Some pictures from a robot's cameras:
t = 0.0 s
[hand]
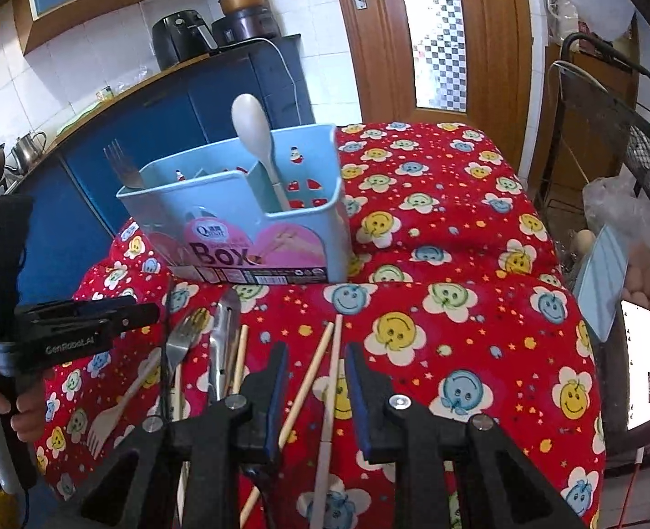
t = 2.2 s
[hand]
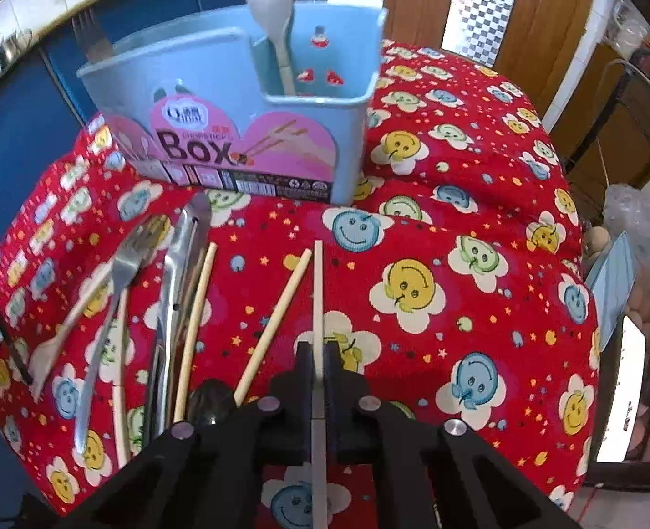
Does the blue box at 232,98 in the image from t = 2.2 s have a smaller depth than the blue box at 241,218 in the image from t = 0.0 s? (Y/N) Y
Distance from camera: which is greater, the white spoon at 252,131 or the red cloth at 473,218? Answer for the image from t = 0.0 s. The red cloth
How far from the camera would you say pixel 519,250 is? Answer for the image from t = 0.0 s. About 8.3 inches
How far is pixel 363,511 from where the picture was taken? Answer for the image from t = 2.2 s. About 3.5 inches
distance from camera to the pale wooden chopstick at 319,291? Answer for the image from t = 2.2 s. About 5.3 inches
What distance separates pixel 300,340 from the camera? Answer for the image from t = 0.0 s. About 7.4 inches
